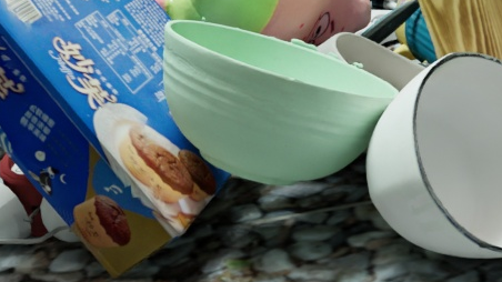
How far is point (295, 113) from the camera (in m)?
0.600
